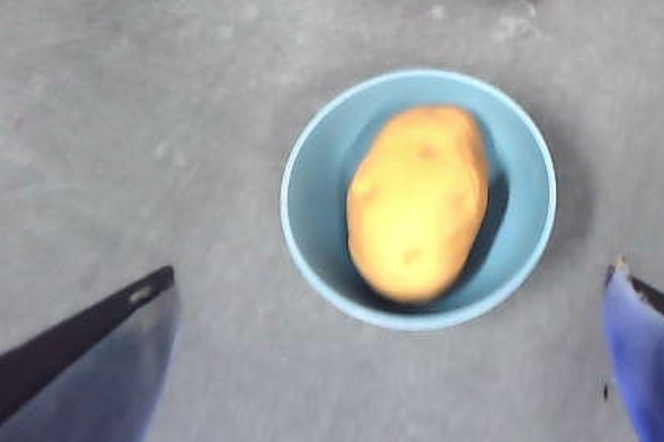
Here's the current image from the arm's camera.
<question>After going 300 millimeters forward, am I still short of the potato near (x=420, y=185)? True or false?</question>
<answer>false</answer>
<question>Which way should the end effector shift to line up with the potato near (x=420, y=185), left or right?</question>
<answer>right</answer>
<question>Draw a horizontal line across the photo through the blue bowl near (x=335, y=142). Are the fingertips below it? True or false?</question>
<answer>true</answer>
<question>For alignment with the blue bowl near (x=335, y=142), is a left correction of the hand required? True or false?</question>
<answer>true</answer>
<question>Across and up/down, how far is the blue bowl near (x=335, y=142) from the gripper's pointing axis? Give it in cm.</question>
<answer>2.7 to the left; 5.1 down</answer>
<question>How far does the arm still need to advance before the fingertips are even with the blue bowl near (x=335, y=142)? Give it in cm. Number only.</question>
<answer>20.8</answer>
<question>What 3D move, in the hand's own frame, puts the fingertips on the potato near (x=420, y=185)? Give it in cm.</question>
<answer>1.3 to the right; 5.7 down; 17.1 forward</answer>
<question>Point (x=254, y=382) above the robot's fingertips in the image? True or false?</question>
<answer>false</answer>
